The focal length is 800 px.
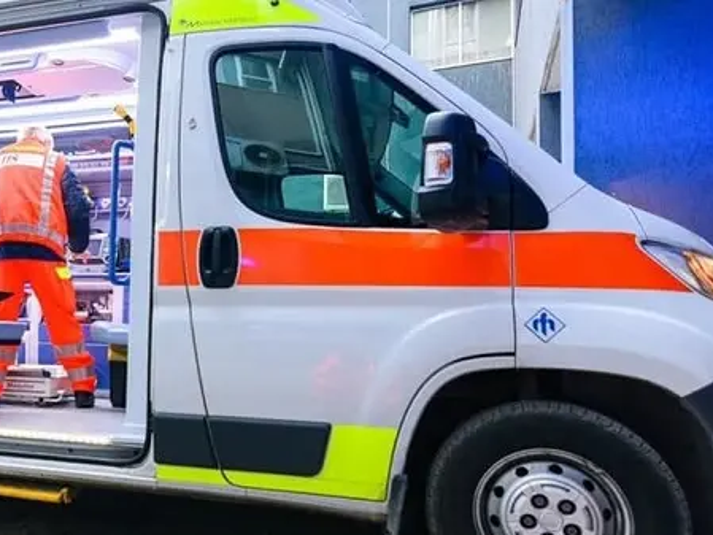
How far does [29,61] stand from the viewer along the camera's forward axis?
5.19 meters

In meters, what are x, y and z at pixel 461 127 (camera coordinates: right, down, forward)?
(0.34, -0.45, 2.62)

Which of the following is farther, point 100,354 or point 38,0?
point 100,354

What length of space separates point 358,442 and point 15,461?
153cm

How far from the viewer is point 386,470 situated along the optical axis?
282 centimetres

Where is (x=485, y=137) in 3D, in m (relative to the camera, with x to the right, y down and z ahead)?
(0.47, -0.47, 2.94)

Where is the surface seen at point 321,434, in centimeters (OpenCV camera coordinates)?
(-13, 60, 287)

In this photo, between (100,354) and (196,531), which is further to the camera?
(100,354)

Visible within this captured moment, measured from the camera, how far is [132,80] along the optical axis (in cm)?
554

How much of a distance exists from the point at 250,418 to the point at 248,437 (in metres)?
0.07

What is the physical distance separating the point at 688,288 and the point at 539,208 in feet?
1.79

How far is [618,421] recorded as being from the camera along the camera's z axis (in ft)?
9.03

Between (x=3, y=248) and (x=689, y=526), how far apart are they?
13.3ft

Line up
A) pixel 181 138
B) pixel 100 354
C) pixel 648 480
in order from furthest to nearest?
1. pixel 100 354
2. pixel 181 138
3. pixel 648 480

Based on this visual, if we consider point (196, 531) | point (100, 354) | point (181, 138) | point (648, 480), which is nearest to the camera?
point (648, 480)

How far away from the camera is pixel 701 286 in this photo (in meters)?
2.69

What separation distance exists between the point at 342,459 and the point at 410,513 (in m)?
0.33

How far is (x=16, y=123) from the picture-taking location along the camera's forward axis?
641 cm

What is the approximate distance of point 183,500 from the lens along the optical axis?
424 cm

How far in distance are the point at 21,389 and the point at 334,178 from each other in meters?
3.27

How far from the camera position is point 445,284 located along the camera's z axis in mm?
2794

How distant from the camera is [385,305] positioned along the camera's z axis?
283 cm

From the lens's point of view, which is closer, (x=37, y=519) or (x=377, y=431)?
(x=377, y=431)
